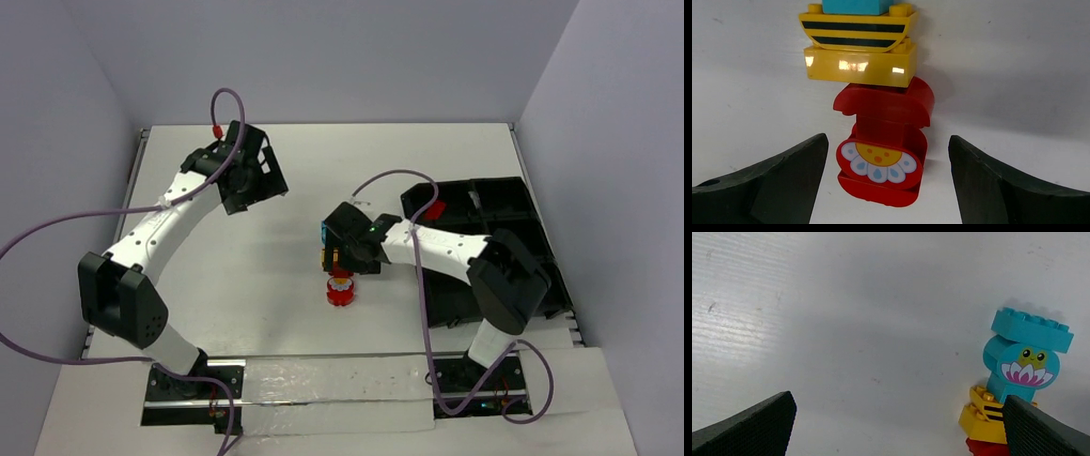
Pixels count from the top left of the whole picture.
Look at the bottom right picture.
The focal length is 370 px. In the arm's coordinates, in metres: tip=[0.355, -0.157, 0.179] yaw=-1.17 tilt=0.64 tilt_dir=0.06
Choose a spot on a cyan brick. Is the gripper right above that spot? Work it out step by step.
Cyan brick: at (1025, 348)
Going straight down, the gripper lands at: (858, 321)
Gap right in the picture ≈ 0.137 m
Gap up in the picture ≈ -0.023 m
Picture right, in the arm's axes = (cos(yaw), sin(yaw)) = (cos(-1.17), sin(-1.17)) = (0.390, -0.921)
Picture up, in the arm's axes = (-sin(yaw), cos(yaw)) = (0.921, 0.390)
Move = gap right × picture right + gap up × picture up = 0.137 × (0.390, -0.921) + (-0.023) × (0.921, 0.390) = (0.032, -0.135) m
New position = tip + move = (0.355, -0.157) + (0.032, -0.135) = (0.387, -0.292) m
Length of the move = √(0.032² + (-0.135)²) = 0.139 m
Lined up (within 0.02 m)? 0.139 ≥ 0.02, so no
